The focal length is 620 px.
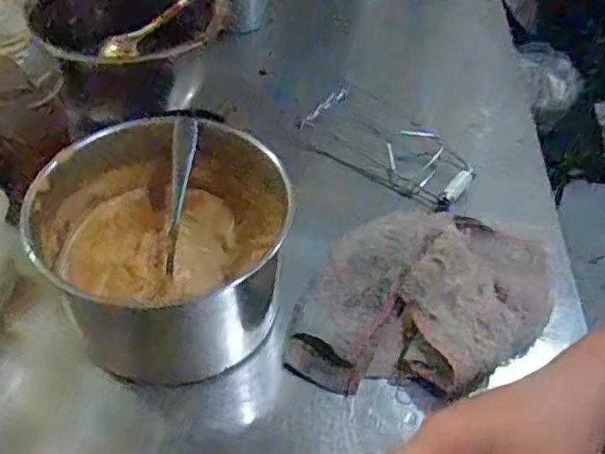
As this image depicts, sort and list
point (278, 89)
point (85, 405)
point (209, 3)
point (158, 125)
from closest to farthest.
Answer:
point (85, 405), point (158, 125), point (209, 3), point (278, 89)

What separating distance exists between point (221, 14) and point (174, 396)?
45.3cm

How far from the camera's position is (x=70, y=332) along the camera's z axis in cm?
48.7

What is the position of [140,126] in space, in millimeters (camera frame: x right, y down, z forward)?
(-139, -87, 532)

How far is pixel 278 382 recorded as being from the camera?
0.49 metres

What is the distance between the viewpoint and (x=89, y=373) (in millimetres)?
477

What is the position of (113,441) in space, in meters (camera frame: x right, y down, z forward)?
(-0.137, 0.156, 0.451)

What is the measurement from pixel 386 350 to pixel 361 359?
22mm

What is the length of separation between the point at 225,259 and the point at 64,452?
0.20 metres

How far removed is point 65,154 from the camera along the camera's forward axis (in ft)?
1.58

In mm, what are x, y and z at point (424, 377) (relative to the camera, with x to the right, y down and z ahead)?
(96, 118, 488)

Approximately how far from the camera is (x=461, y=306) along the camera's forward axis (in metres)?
0.50

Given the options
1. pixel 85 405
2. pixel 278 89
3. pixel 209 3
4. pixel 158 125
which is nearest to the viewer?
pixel 85 405

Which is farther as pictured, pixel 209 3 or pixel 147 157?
pixel 209 3

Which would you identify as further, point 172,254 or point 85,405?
point 172,254

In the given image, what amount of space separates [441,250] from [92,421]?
310 mm

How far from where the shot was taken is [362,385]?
19.35 inches

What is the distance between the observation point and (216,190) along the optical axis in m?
0.55

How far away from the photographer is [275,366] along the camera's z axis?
1.642 feet

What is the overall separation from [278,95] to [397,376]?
19.25 inches

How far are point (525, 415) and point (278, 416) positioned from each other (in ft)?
0.82

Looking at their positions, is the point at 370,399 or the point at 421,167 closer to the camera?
the point at 370,399

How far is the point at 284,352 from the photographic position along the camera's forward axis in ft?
1.66
